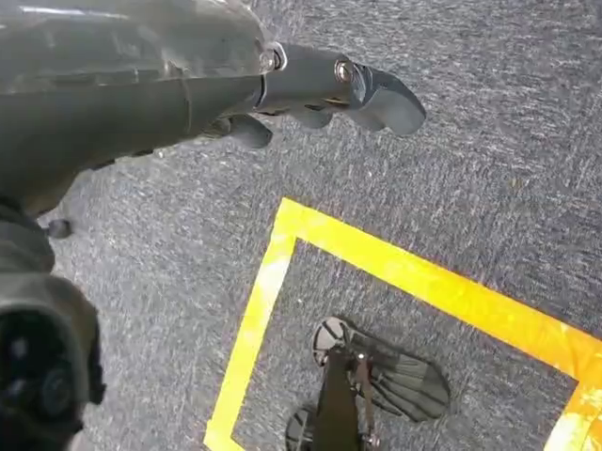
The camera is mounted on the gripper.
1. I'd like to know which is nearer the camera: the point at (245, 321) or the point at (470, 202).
The closer one is the point at (470, 202).
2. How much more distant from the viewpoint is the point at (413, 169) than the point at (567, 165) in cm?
Roughly 10 centimeters farther from the camera.
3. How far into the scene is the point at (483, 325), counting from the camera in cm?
It's 48 centimeters away.
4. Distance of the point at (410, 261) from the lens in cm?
Close to 53 centimeters.
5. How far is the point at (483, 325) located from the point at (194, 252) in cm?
About 51 centimeters.
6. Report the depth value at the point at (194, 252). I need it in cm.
The point at (194, 252) sits about 76 centimeters away.
